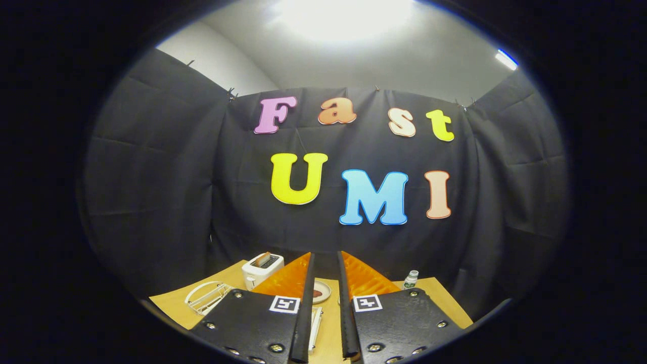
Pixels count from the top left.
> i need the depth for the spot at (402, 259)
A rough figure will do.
747 millimetres
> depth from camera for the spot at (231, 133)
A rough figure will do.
971 millimetres
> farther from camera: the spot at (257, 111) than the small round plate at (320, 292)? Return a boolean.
true
